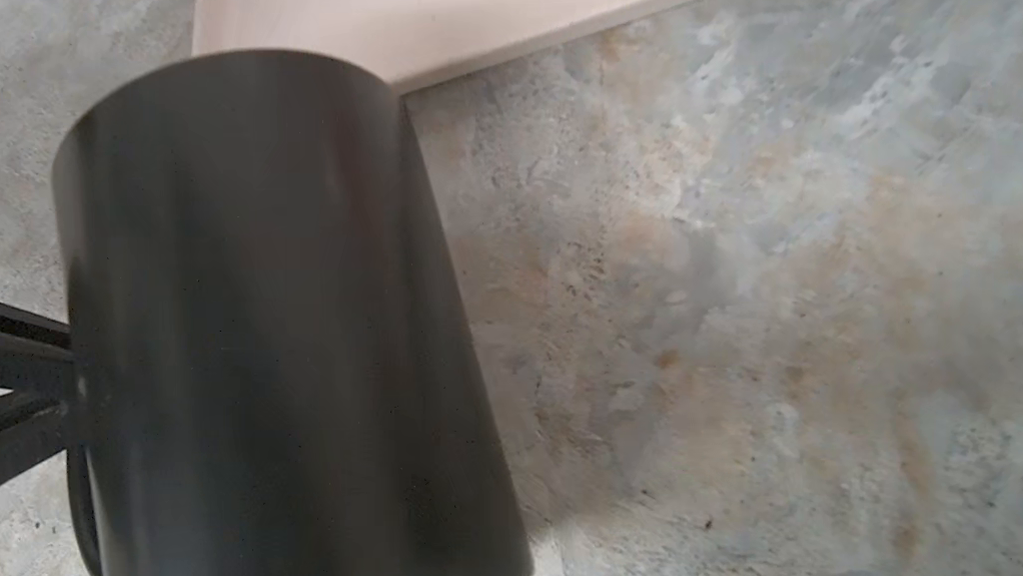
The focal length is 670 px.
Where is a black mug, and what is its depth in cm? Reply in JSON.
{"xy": [283, 421], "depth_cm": 12.0}
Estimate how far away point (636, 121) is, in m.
0.175
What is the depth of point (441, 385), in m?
0.134
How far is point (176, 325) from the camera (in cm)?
12.6
